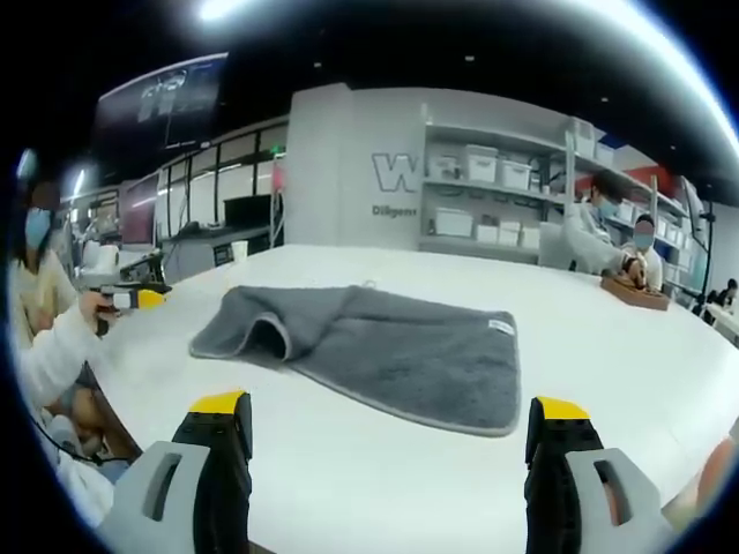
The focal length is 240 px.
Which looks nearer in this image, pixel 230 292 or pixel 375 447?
pixel 375 447

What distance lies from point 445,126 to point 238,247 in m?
1.987

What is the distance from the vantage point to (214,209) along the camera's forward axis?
3.558 m

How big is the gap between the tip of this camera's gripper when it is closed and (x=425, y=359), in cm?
21.9

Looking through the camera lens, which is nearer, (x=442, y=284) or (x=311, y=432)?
(x=311, y=432)

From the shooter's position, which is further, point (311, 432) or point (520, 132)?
point (520, 132)

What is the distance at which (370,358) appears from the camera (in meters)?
0.336

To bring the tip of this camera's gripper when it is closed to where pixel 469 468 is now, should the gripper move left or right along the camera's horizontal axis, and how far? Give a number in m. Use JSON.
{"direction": "right", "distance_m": 0.069}

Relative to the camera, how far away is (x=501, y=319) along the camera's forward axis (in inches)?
18.05

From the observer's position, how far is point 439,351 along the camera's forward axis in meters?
0.356

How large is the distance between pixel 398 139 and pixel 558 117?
222.0 centimetres

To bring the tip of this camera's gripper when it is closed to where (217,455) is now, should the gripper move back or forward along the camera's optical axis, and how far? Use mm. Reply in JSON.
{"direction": "back", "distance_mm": 71}

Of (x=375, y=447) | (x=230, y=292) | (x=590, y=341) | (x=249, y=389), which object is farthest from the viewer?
(x=230, y=292)

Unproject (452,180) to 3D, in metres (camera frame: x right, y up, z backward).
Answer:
(0.605, 0.946, -1.943)

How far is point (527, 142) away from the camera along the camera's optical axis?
177.2cm

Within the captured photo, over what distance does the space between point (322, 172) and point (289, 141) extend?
2.134ft

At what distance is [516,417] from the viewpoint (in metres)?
0.221

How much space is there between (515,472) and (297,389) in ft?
0.861

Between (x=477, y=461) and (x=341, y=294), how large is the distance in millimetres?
420

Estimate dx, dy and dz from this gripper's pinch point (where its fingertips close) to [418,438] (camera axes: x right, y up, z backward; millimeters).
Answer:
(24, -96, -84)

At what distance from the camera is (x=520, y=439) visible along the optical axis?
0.194 metres

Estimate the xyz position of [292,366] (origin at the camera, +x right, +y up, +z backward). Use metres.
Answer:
(-0.123, -0.107, -0.305)

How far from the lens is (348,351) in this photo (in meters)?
0.347

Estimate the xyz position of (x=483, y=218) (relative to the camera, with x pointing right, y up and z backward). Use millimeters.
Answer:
(1159, 804, -2588)

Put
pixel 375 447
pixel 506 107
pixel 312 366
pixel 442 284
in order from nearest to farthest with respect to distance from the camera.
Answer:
pixel 375 447
pixel 312 366
pixel 442 284
pixel 506 107

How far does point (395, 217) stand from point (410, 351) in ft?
8.465

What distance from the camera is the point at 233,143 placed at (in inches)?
123.46
